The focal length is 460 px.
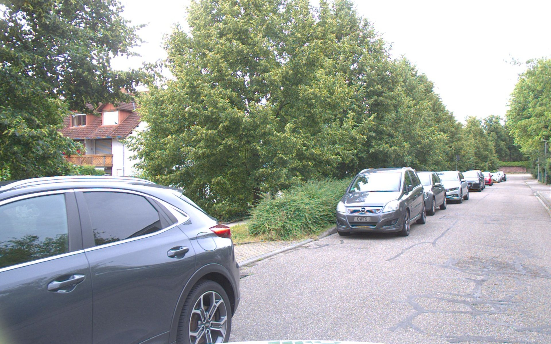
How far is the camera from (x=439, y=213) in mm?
16444

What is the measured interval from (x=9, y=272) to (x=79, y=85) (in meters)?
5.94

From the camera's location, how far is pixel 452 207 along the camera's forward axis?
61.5 feet

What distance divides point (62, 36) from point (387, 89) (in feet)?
63.0

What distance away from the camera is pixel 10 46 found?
681 cm

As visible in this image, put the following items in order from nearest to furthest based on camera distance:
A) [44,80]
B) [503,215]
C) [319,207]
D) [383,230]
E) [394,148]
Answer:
[44,80], [383,230], [319,207], [503,215], [394,148]

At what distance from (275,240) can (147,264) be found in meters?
8.18

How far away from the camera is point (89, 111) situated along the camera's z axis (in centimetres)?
795

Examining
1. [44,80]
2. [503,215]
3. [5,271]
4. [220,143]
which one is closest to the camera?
[5,271]

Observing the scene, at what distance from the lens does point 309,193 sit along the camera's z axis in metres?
13.0

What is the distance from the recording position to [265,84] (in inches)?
676

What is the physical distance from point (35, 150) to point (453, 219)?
11.9 metres

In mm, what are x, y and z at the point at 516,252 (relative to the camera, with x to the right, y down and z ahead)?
(4450, 1502, 8719)

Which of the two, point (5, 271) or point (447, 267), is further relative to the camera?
point (447, 267)

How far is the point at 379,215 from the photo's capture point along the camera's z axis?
10616mm

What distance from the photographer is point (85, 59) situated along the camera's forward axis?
24.2 feet

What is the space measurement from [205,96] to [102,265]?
1239 cm

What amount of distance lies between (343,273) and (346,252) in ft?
6.98

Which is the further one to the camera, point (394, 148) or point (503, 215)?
point (394, 148)

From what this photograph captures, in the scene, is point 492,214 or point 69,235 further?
point 492,214

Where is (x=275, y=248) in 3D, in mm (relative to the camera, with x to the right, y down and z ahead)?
(-99, 1600, 9735)

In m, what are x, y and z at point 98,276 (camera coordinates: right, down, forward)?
(-1.08, 0.61, 2.76)

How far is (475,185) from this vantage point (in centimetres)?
3310
